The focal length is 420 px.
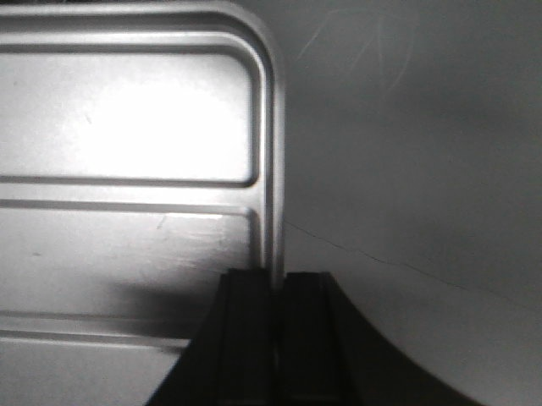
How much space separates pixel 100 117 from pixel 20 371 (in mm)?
88

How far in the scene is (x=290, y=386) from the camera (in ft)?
0.25

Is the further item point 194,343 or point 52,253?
point 52,253

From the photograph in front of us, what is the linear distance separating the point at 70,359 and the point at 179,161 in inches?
2.91

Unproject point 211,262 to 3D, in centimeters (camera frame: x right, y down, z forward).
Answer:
(-1.8, 2.2, 12.4)

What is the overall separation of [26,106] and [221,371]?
9.2 centimetres

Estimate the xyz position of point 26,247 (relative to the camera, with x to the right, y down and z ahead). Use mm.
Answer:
(-74, 18, 127)

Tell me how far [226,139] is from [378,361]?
0.222 ft

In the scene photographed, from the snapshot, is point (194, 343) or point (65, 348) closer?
point (194, 343)

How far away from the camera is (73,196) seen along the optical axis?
0.396ft

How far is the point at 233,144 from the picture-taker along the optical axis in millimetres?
115

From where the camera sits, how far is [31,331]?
13.3cm

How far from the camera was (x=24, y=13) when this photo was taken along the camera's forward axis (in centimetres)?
10.5

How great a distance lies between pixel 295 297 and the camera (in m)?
0.10

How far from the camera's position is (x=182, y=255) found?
12.5 cm

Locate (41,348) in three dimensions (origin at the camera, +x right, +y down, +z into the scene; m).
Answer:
(-0.072, 0.050, 0.133)

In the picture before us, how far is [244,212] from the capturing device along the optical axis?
4.64 inches

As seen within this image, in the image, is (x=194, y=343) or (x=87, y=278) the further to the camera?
(x=87, y=278)

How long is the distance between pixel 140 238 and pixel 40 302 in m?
0.04

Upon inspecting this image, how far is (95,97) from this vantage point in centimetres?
11.5
